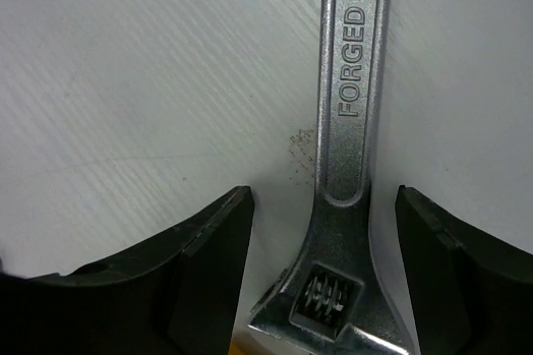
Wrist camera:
Sideways distance, fingertips to the long silver wrench seen at (327, 305) (meters)? Right: 0.002 m.
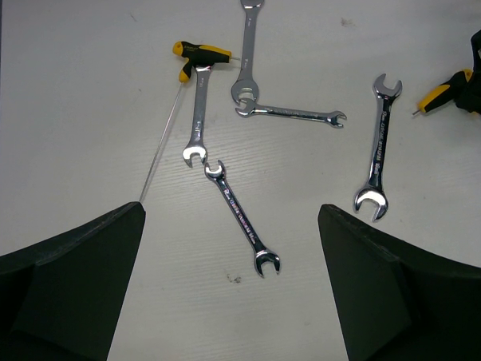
Sideways distance, fingertips to the small wrench seen at (263, 255) (meters)? Right: 0.030 m.
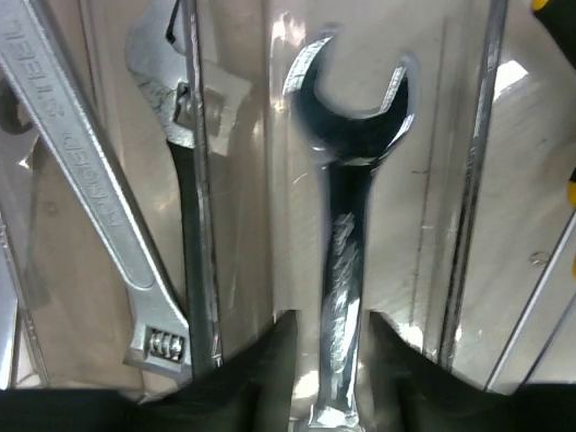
Sideways distance, fingertips to the wrench seen at (23, 35) (meters)? Left: 0.091 m.
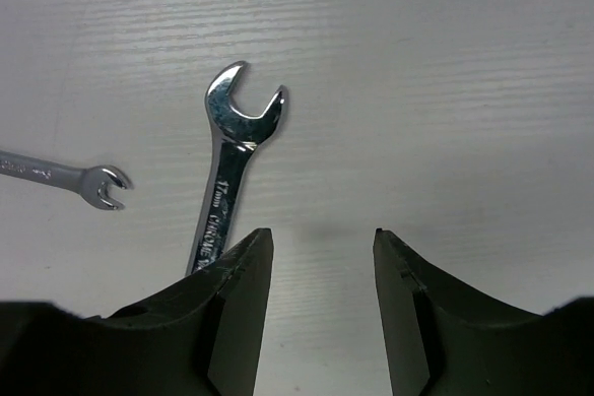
Sideways distance, fingertips to the wrench seen at (238, 131) (meters)? Left: 0.037 m.
